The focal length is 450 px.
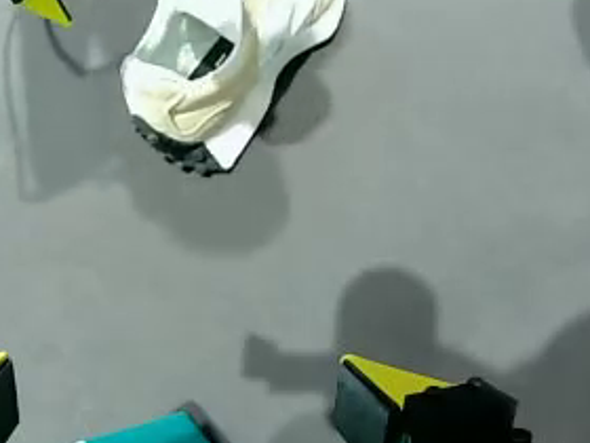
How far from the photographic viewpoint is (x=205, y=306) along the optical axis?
1.098 feet

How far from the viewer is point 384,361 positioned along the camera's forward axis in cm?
31.0

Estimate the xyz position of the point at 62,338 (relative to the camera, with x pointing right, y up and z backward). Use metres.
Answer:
(-0.197, -0.105, -0.339)

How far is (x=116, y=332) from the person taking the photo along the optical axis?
0.336 m

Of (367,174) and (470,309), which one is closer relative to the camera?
(470,309)

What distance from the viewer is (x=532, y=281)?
1.019ft

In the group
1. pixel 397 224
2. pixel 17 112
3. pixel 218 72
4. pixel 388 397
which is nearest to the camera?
pixel 388 397

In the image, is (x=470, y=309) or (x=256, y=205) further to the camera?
(x=256, y=205)

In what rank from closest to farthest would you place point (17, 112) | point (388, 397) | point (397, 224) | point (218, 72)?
1. point (388, 397)
2. point (218, 72)
3. point (397, 224)
4. point (17, 112)

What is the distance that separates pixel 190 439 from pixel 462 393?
25.4 cm

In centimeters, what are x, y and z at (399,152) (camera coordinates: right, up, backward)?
(8.5, 5.3, -35.0)

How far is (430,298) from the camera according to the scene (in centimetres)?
31.8

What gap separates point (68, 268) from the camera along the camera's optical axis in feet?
1.166

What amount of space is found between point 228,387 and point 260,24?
0.894ft

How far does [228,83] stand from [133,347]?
0.720 feet

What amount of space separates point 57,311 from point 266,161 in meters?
0.224

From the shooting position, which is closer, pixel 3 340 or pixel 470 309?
pixel 470 309

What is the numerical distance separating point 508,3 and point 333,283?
0.327m

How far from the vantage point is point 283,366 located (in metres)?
0.317

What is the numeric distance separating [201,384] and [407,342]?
156 mm

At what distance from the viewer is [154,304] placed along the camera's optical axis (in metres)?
0.339

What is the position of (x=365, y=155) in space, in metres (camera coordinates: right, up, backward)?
(0.057, 0.052, -0.353)

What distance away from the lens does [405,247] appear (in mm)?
330
